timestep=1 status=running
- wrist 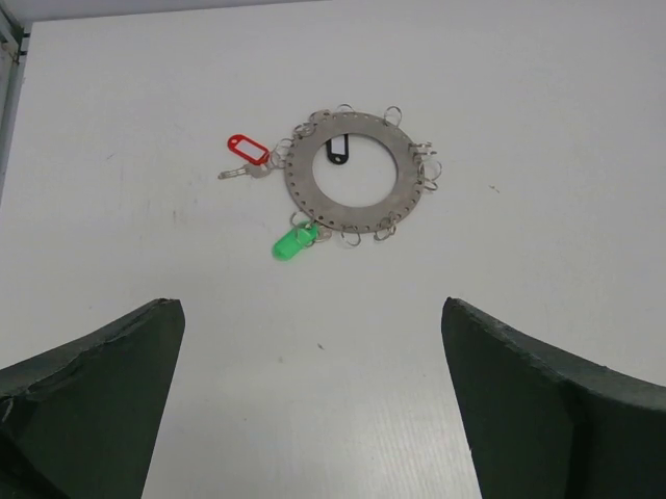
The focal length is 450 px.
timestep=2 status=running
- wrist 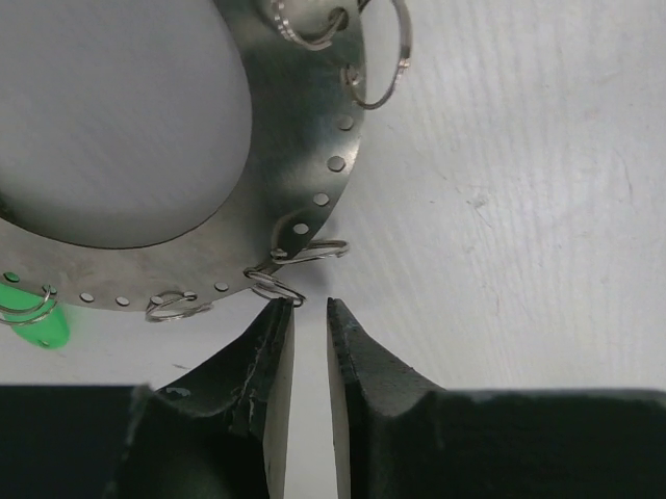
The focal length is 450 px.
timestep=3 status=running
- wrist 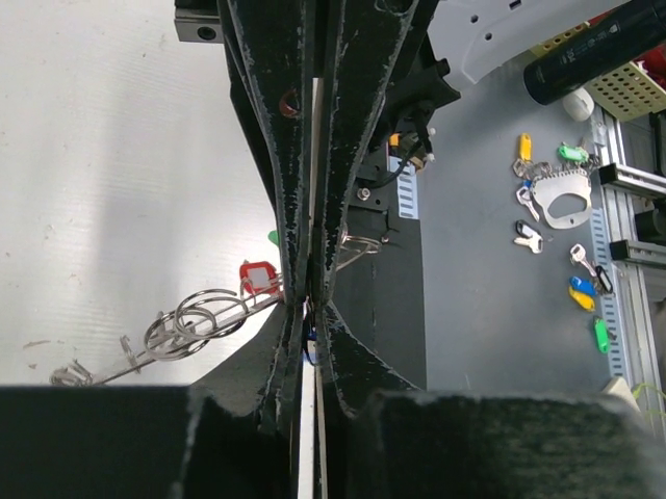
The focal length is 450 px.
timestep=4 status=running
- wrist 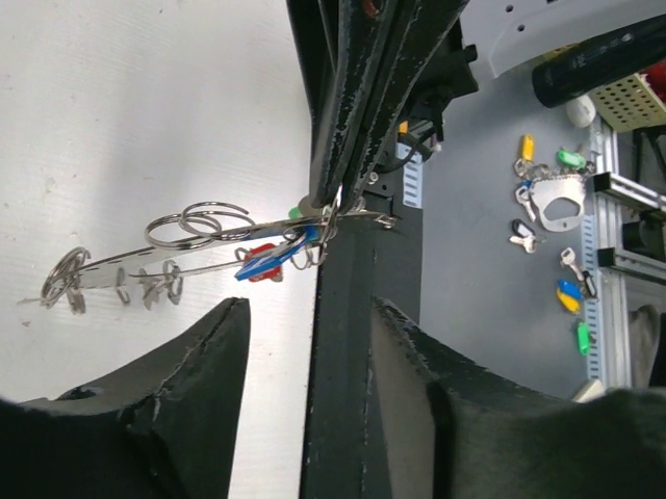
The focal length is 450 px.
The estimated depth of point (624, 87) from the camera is 28.9 inches.
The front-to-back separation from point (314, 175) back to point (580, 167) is 23.8 inches.
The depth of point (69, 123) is 13.5 inches.
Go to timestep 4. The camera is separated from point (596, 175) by 29.7 inches.
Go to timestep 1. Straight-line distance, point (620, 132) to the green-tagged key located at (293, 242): 14.4 inches.
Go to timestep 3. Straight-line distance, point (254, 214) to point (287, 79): 13.3 inches.
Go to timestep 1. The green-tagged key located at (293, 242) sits 16.7 inches from the camera.
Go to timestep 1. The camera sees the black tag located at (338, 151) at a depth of 18.5 inches.
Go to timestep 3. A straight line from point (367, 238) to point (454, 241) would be 5.0 inches long.
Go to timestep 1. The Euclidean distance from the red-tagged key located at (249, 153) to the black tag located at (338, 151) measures 3.7 inches.
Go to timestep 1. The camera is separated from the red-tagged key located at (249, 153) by 18.4 inches.
